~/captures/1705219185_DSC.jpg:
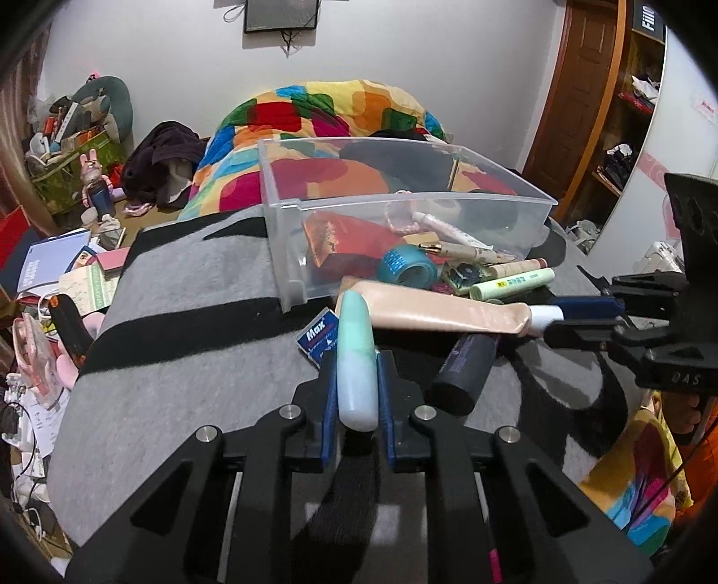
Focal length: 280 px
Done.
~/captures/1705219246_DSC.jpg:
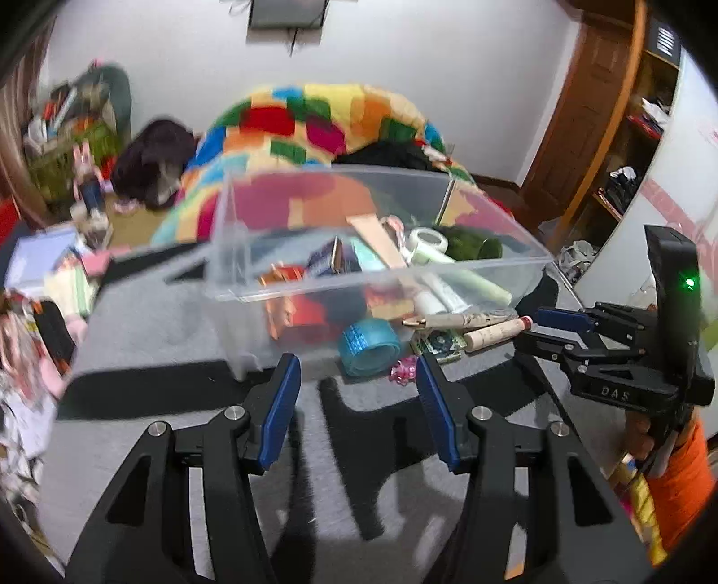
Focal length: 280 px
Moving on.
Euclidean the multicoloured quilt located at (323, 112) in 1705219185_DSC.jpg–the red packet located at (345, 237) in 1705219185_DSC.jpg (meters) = 0.78
